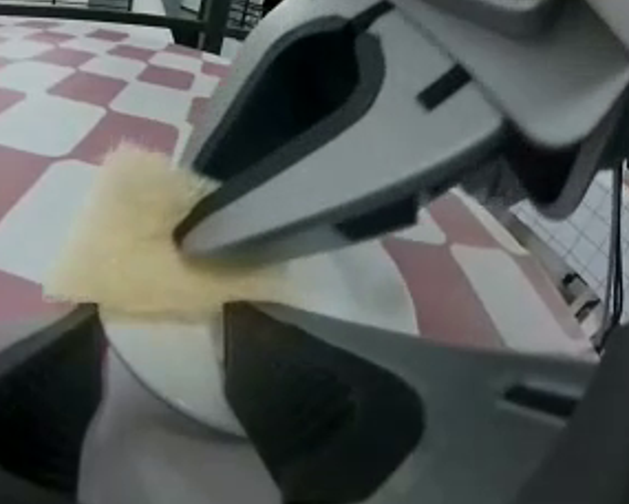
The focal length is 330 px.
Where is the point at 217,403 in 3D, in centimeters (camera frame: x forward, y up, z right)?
(10.5, -4.8, -2.7)

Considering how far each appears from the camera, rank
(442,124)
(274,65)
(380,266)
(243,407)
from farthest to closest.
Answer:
(380,266), (274,65), (442,124), (243,407)

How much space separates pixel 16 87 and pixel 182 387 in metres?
0.287

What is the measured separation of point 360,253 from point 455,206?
0.549 feet

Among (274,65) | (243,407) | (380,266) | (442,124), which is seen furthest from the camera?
(380,266)

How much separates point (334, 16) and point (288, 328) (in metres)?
0.111

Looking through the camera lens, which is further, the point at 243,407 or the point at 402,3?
the point at 402,3

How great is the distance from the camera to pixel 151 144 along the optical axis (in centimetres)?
20.5

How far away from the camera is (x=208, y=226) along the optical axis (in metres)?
0.118

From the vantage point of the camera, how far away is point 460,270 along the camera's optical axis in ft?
0.804

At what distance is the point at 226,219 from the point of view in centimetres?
11.6

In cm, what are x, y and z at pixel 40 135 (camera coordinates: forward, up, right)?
(15.7, 6.8, -17.4)

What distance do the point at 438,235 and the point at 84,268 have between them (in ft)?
0.790

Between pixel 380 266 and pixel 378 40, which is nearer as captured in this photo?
pixel 378 40

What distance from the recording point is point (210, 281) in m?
0.131

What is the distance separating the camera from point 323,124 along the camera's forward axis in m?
0.110

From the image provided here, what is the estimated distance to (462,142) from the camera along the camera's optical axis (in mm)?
95

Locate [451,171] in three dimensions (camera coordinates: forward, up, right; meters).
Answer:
(0.103, 0.021, 0.041)

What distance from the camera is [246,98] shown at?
0.120 meters

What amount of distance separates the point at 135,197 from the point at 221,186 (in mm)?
33

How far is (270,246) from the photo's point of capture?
4.80 inches

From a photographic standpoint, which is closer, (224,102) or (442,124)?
(442,124)

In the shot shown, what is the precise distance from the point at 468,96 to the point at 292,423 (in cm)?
9.2
